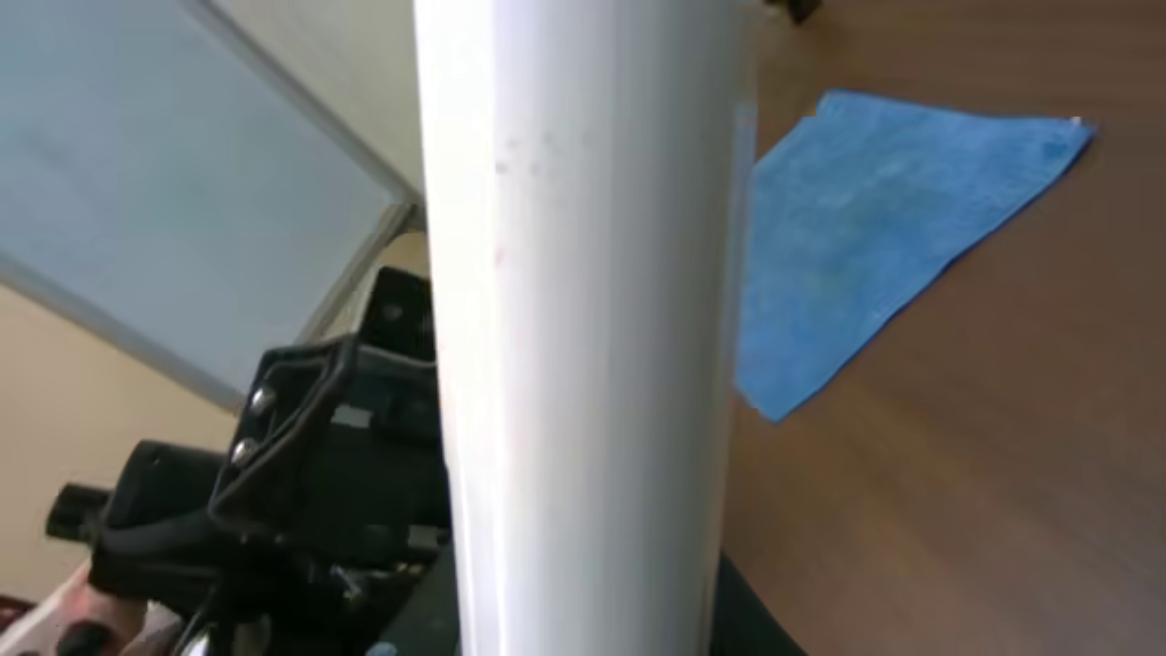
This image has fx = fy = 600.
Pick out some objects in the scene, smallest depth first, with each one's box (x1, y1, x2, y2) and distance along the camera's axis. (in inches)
1. blue cloth: [736, 91, 1091, 421], 20.5 in
2. whiteboard: [0, 0, 406, 405], 46.6 in

